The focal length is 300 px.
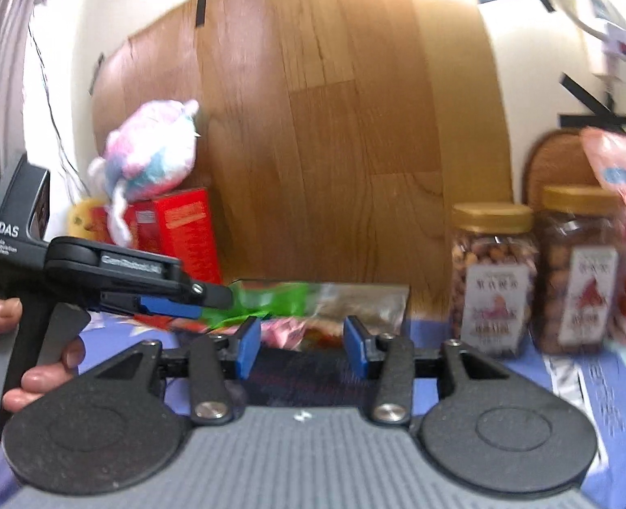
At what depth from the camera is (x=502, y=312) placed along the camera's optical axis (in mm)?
264

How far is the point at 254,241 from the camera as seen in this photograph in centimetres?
47.1

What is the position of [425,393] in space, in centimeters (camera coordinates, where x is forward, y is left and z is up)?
(24.0, -10.3, -12.5)

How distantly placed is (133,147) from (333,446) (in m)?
0.409

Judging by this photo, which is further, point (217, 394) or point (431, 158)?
point (431, 158)

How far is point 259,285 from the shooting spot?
0.359m

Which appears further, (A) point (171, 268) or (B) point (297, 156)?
(B) point (297, 156)

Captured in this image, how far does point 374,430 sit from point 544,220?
308mm

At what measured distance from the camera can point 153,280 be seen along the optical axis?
15.8cm

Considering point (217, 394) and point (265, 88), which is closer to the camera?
point (217, 394)

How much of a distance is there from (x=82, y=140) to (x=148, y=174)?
487mm

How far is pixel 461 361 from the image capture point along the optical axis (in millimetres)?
80

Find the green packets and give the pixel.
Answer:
[268, 299]

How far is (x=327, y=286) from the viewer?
33.4cm

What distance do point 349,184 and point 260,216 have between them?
14.7cm

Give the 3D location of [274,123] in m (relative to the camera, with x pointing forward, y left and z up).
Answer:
(0.393, 0.053, 0.182)

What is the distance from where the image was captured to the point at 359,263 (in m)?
0.422

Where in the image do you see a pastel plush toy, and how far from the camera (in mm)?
(154, 149), 333 mm

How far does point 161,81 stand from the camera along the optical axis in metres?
0.431
